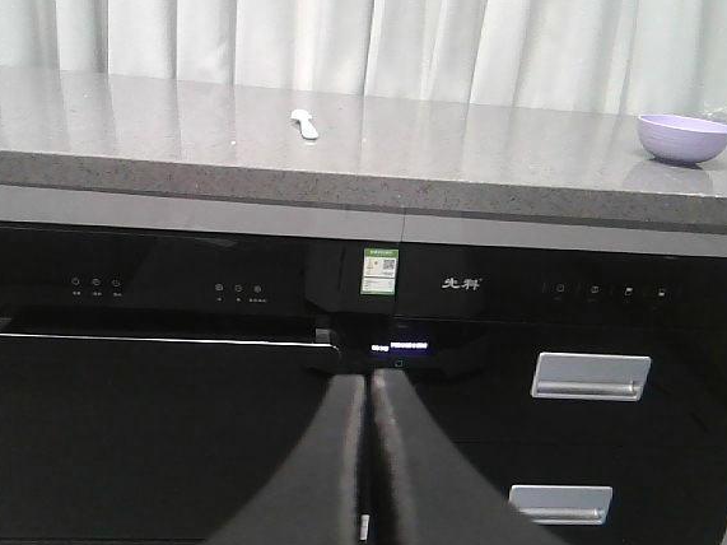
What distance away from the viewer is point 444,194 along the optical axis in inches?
29.80

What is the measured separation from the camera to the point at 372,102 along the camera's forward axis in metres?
1.250

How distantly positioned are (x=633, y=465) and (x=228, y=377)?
2.070ft

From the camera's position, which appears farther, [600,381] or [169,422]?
[600,381]

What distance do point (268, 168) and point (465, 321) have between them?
1.043 ft

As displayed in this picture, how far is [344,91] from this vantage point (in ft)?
4.402

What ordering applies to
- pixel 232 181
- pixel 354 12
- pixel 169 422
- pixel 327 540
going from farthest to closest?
pixel 354 12 → pixel 169 422 → pixel 232 181 → pixel 327 540

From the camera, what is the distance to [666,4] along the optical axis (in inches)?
51.76

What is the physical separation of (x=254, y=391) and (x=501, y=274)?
354 mm

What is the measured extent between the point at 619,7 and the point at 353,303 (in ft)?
3.128

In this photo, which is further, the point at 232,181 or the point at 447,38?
the point at 447,38

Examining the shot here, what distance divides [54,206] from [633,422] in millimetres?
848

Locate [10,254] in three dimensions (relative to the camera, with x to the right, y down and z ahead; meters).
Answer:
(-0.429, -0.023, 0.777)

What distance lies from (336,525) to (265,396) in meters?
0.790

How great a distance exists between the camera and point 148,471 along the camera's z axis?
0.887 m

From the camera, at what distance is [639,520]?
1.036 metres

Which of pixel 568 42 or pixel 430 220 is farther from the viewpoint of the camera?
pixel 568 42

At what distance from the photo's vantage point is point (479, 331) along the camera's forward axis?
82.4cm

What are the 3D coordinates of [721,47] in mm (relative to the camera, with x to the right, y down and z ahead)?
(776, -488, 1371)

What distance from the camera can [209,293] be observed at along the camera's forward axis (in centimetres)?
78.9

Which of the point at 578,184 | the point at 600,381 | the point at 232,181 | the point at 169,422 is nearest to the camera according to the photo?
the point at 232,181

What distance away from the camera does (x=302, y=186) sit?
2.385 feet

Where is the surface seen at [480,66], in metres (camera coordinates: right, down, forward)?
(0.248, -0.435, 1.332)
